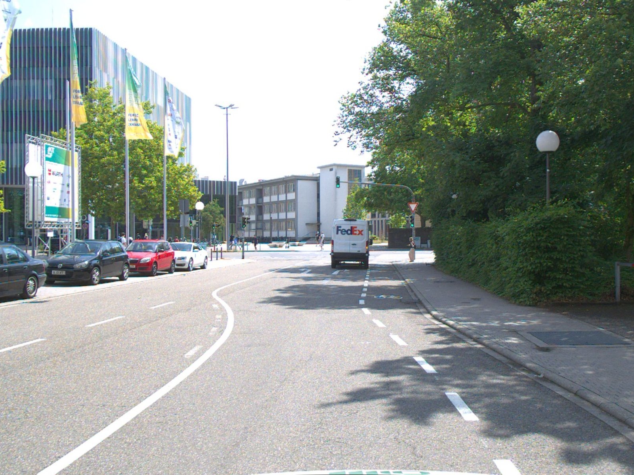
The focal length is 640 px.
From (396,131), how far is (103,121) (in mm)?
24547

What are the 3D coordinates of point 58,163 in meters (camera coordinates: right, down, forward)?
(-10.84, -2.96, 27.35)

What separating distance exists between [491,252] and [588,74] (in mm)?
7364

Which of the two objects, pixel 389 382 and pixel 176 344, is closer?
pixel 389 382

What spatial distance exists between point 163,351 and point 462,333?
15.9 ft

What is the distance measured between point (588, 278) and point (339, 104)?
72.2 ft

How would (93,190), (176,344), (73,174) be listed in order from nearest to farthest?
(176,344)
(73,174)
(93,190)

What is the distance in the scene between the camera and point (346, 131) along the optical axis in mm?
35093

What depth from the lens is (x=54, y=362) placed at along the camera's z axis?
8.07m

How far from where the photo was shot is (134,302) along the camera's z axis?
52.7ft

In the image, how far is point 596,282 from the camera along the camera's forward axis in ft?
44.8

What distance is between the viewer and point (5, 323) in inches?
481

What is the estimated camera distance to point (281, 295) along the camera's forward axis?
1756 centimetres

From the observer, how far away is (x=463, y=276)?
80.6 feet

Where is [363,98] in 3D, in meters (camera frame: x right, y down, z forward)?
(2.58, -7.38, 35.43)

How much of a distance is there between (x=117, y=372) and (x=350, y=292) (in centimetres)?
1174

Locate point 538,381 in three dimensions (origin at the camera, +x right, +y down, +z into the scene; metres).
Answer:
(2.41, 1.50, 6.86)

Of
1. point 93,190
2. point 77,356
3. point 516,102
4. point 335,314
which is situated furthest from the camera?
point 93,190

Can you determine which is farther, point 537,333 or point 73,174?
point 73,174

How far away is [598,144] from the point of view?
16.9 m

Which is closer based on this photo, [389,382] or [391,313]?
[389,382]

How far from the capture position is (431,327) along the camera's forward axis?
11.2 meters

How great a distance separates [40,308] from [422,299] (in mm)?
9165
